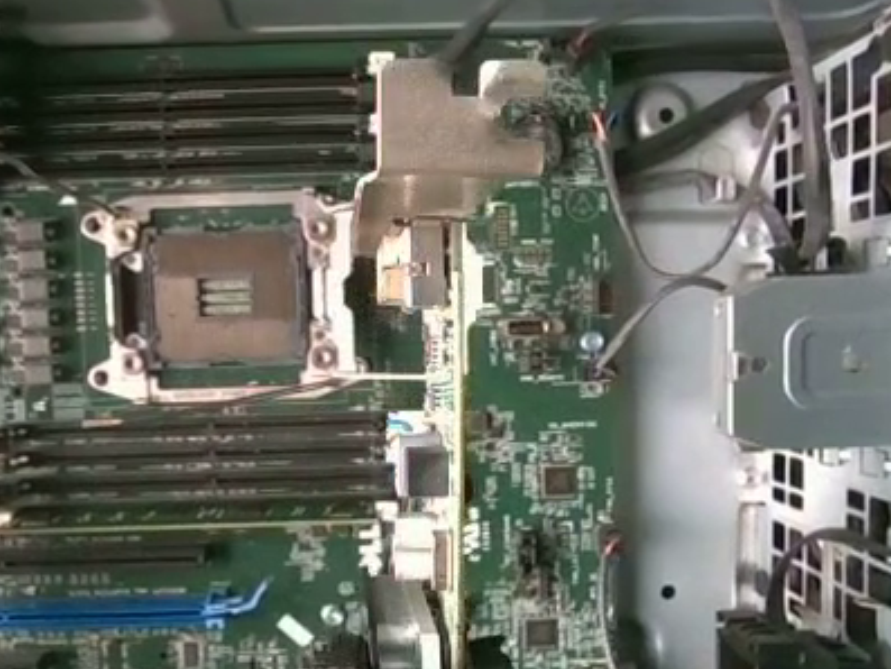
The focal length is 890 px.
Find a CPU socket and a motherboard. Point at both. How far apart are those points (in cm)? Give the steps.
CPU socket: pixel (225, 281), depth ≈ 32.3 cm
Motherboard: pixel (160, 416), depth ≈ 32.8 cm
Gap across the image ≈ 5.5 cm
Depth gap = 32.8 - 32.3 = 0.5 cm
Distance = √(gap across the image² + depth gap²) = √(5.5² + 0.5²) = 5.5 cm
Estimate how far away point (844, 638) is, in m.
0.290
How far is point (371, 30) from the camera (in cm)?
31.0
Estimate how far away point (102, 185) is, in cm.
32.3
